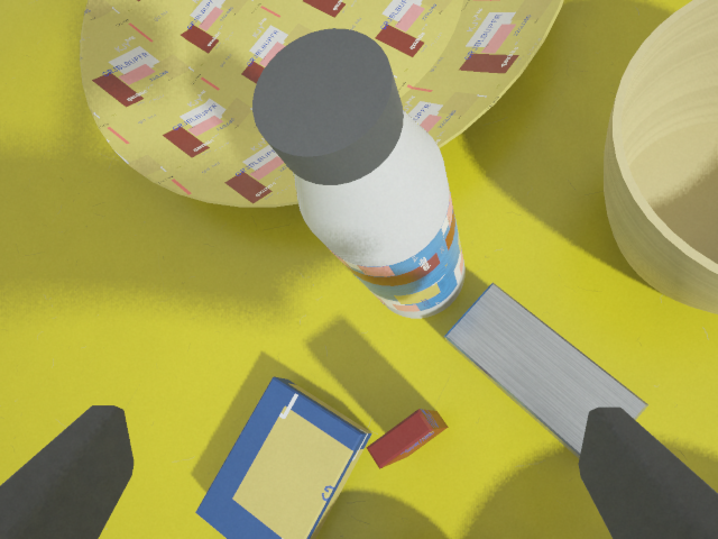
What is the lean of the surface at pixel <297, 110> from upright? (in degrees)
around 90°

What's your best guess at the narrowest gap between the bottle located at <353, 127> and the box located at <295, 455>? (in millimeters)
around 50 millimeters

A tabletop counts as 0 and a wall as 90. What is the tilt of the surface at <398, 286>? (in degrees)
around 90°

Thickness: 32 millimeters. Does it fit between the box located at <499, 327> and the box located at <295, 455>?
yes

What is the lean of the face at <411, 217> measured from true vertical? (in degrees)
around 17°

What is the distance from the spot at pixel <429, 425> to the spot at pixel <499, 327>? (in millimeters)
around 54 millimeters

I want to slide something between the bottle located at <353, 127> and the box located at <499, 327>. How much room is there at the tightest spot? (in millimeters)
around 10 millimeters

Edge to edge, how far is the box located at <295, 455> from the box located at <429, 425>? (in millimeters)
around 11 millimeters

